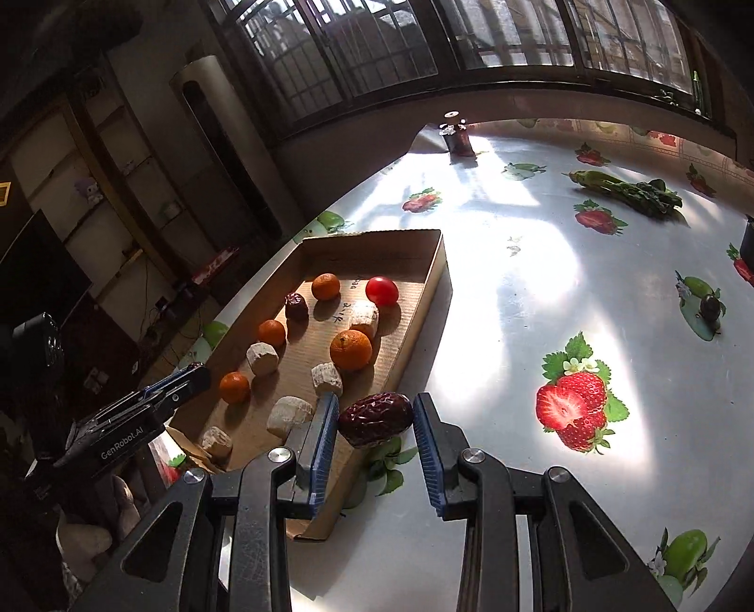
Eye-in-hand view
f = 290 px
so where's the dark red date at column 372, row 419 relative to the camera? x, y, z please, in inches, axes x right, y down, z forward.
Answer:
(0.0, 1.5, 4.4)
